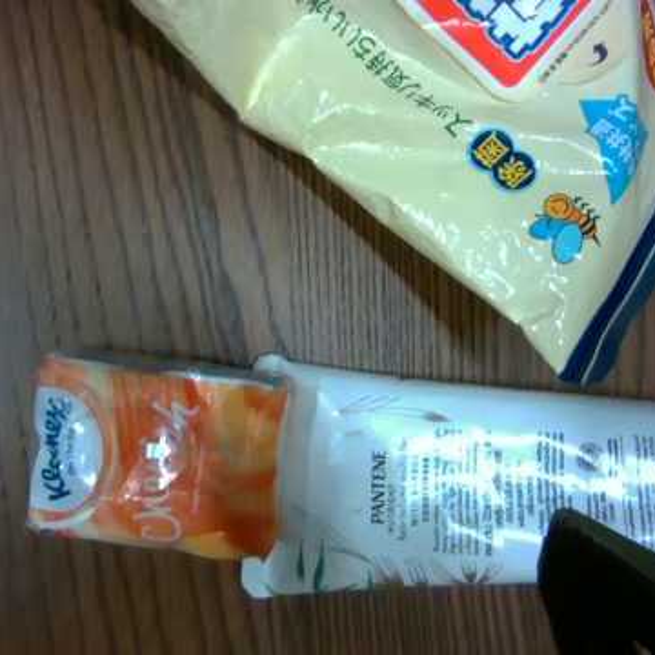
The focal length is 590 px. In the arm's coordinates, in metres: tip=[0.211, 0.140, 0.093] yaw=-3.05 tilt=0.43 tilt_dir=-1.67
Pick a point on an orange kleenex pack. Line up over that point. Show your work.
Orange kleenex pack: pixel (153, 472)
Spot straight below the gripper: (232, 448)
Error right in the image ≈ -0.022 m
Error up in the image ≈ -0.007 m
Image right, in the arm's axes = (cos(yaw), sin(yaw)) = (cos(-3.05), sin(-3.05)) = (-0.996, -0.091)
Image up, in the arm's axes = (-sin(yaw), cos(yaw)) = (0.091, -0.996)
Move = error right × image right + error up × image up = -0.022 × (-0.996, -0.091) + (-0.007) × (0.091, -0.996) = (0.021, 0.009) m
New position = tip + move = (0.211, 0.140) + (0.021, 0.009) = (0.232, 0.149) m
Length of the move = √(0.021² + 0.009²) = 0.023 m
Lined up to begin with (within 0.02 m)? 0.023 ≥ 0.02, so no
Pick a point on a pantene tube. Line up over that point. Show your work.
Pantene tube: pixel (586, 492)
Spot straight below the gripper: (232, 448)
Error right in the image ≈ 0.101 m
Error up in the image ≈ -0.013 m
Image right, in the arm's axes = (cos(yaw), sin(yaw)) = (cos(-3.05), sin(-3.05)) = (-0.996, -0.091)
Image up, in the arm's axes = (-sin(yaw), cos(yaw)) = (0.091, -0.996)
Move = error right × image right + error up × image up = 0.101 × (-0.996, -0.091) + (-0.013) × (0.091, -0.996) = (-0.102, 0.004) m
New position = tip + move = (0.211, 0.140) + (-0.102, 0.004) = (0.109, 0.144) m
Length of the move = √((-0.102)² + 0.004²) = 0.102 m
Lined up to begin with (within 0.02 m)? 0.102 ≥ 0.02, so no
